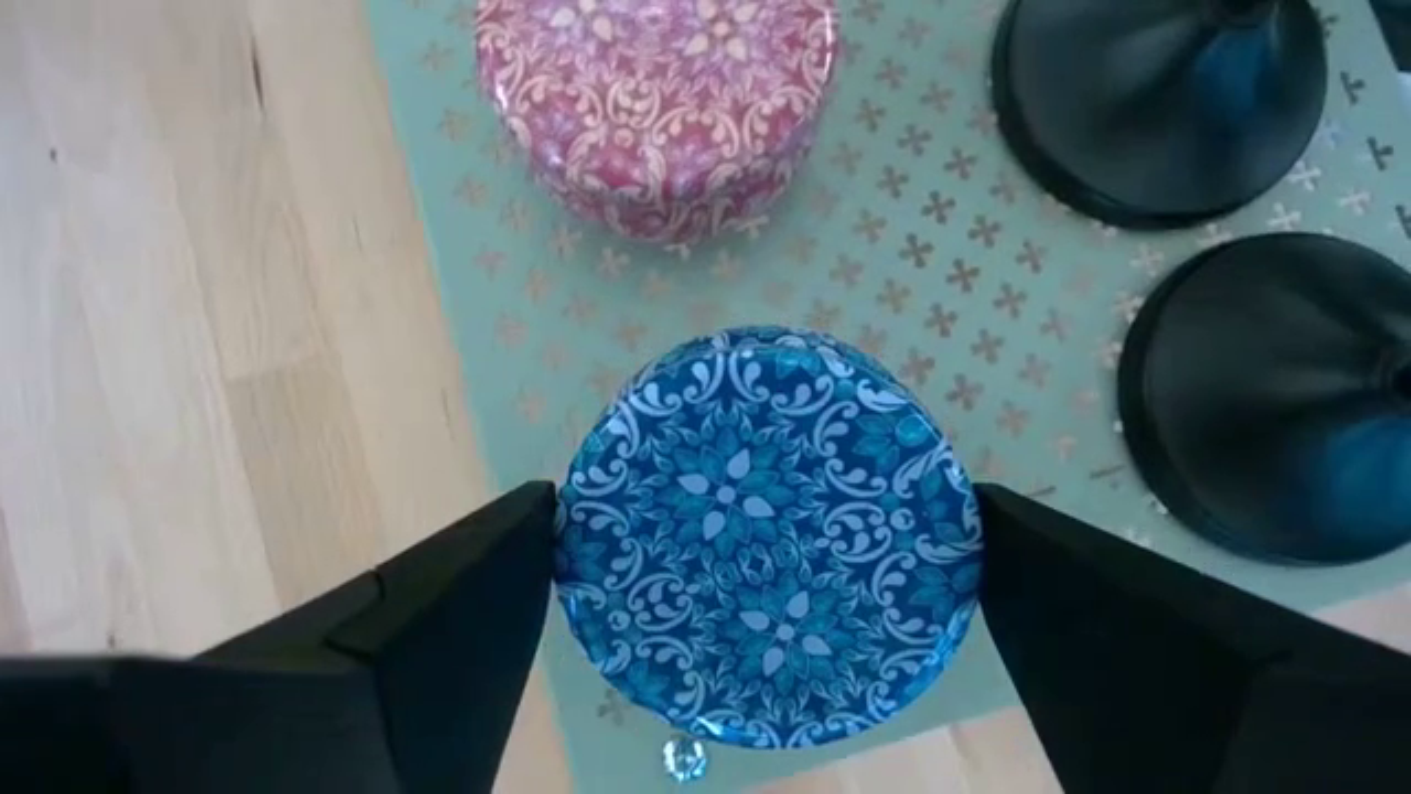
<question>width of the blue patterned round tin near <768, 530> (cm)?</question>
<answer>5.8 cm</answer>
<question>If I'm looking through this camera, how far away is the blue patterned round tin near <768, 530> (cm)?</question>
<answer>9.7 cm</answer>
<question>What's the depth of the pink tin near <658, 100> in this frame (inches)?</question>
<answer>4.5 in</answer>
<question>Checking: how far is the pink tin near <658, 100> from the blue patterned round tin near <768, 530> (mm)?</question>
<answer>70 mm</answer>
